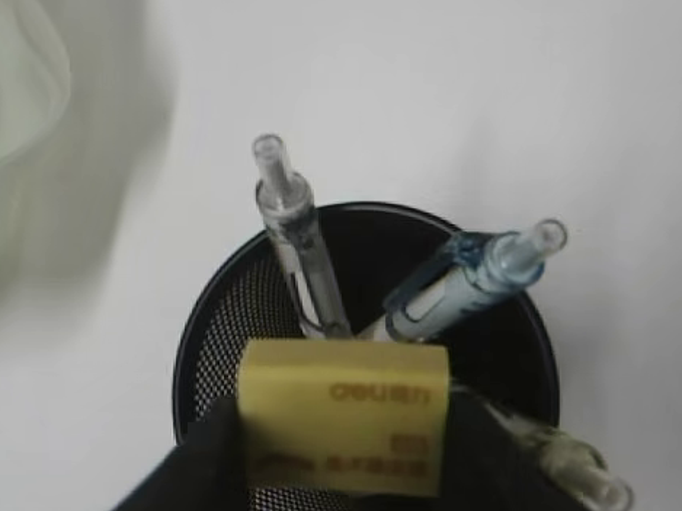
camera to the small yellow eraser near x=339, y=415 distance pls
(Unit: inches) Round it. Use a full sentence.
The small yellow eraser near x=339, y=415 appears at a camera distance of 4 in.

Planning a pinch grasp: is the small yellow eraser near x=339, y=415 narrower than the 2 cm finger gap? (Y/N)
N.

